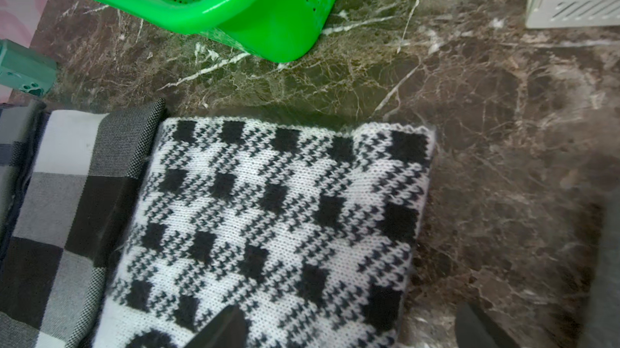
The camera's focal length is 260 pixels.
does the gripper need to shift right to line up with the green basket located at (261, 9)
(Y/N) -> N.
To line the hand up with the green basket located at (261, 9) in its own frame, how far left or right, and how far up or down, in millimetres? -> Left 57 mm; up 103 mm.
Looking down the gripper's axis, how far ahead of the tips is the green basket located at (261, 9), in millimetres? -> 131 mm.
